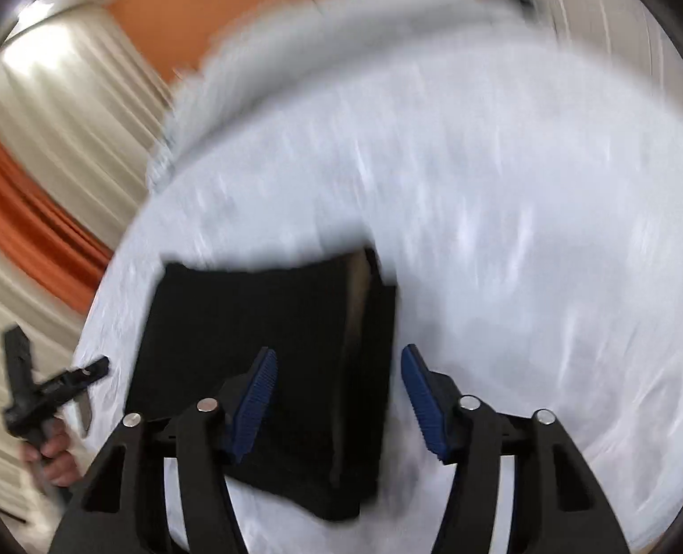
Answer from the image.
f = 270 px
> Which of the surface at [268, 123] and the surface at [530, 300] is at the greater distance from the camera?
the surface at [268, 123]
> Of the two, the surface at [111, 218] and the surface at [366, 462], which one is farther back?
the surface at [111, 218]
> Which of the two, the surface at [308, 99] or the surface at [462, 351], is further from the camera?
the surface at [308, 99]
> If I'm looking through this camera, how far away is the surface at [519, 278]?
16.6 centimetres
> Based on this photo, what's the distance between the surface at [366, 462] and the surface at [111, 218]?
181.5 centimetres
